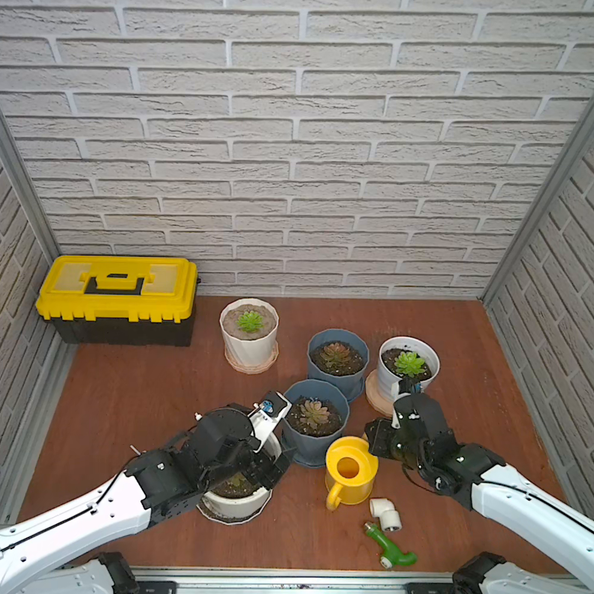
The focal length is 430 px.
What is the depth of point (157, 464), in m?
0.56
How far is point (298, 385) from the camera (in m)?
0.91
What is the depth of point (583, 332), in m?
0.90
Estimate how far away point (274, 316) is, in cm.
103.3
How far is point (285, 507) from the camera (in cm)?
86.7
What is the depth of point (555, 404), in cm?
99.0
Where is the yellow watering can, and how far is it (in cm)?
(349, 476), 78.8 cm
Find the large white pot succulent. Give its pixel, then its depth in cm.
(234, 500), 73.4 cm
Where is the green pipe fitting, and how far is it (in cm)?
(392, 554), 80.1 cm
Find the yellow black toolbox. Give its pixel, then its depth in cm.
(150, 301), 102.4 cm
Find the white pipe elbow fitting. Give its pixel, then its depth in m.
(389, 517), 0.826 m
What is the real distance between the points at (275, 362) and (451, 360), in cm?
44.6
